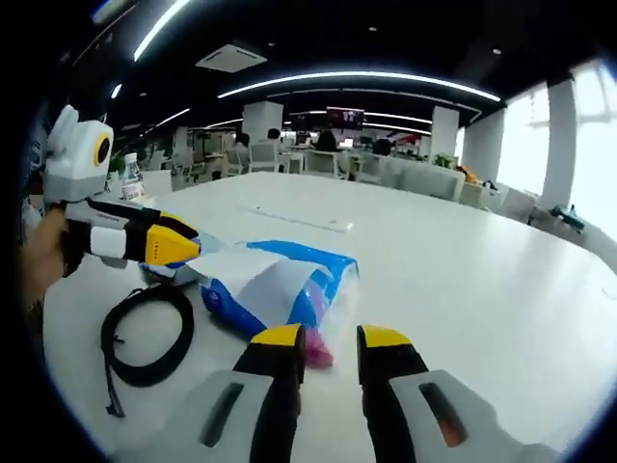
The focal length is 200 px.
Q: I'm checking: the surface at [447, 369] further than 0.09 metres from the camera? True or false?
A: true
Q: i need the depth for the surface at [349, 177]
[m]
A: about 2.52 metres
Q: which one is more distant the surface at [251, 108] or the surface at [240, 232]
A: the surface at [251, 108]
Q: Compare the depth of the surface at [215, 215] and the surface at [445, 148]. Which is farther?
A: the surface at [445, 148]
